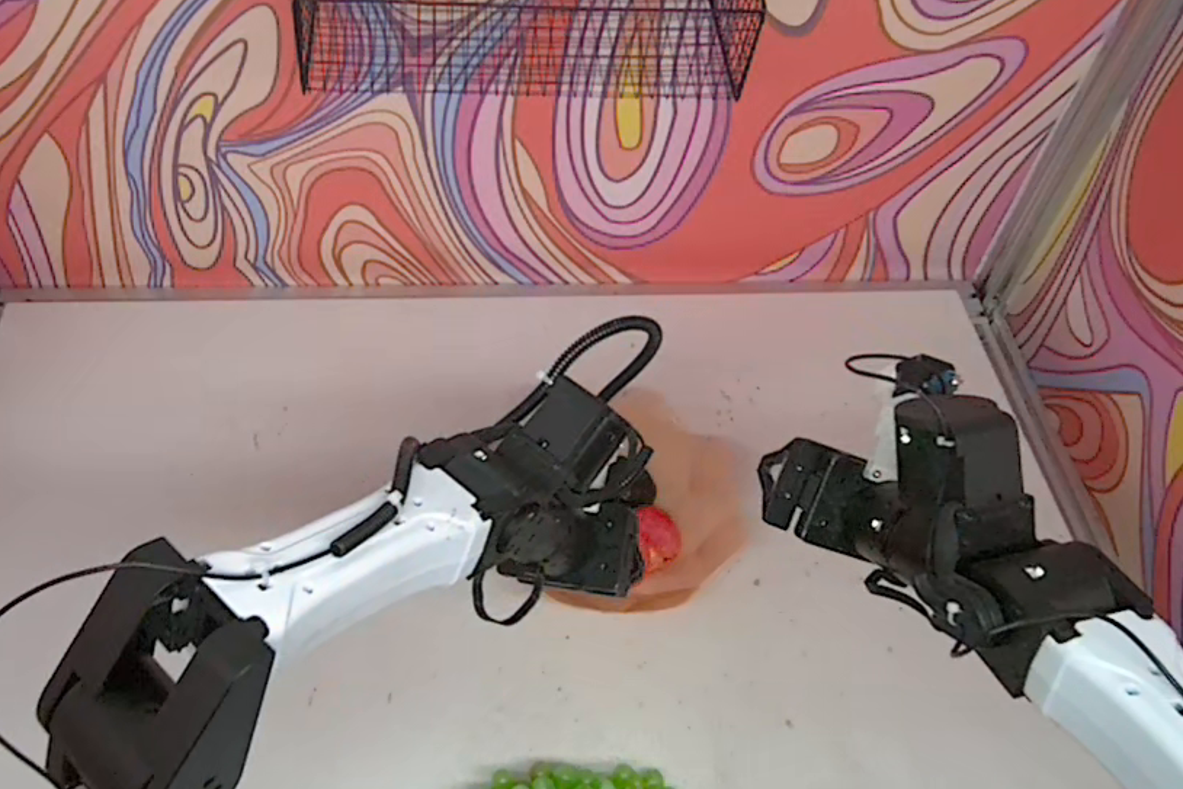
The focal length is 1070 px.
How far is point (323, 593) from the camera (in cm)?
54.1
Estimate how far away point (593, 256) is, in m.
1.259
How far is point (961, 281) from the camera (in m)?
1.293
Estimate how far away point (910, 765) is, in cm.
88.5
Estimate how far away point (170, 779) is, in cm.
48.6
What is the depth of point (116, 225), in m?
1.204
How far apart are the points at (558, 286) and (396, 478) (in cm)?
71.1
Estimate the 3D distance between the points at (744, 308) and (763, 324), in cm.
4.0
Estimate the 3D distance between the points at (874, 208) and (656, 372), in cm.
58.0
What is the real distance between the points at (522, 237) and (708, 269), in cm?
23.4
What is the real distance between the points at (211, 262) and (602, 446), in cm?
66.8
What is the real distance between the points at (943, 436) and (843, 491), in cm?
12.8
